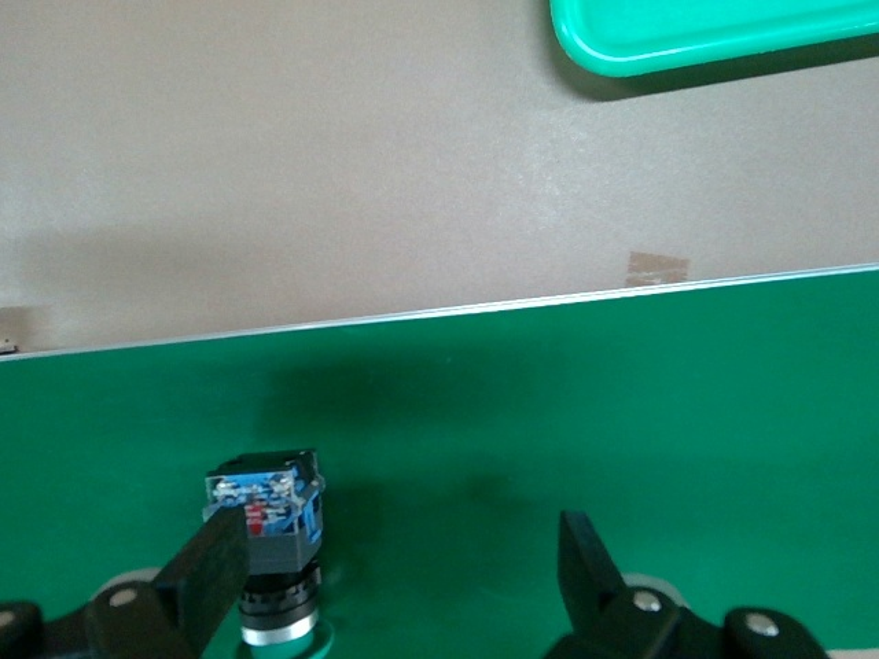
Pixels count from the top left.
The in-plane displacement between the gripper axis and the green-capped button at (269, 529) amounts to 42 mm left and 0 mm down.
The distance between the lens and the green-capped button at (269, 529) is 161 mm.
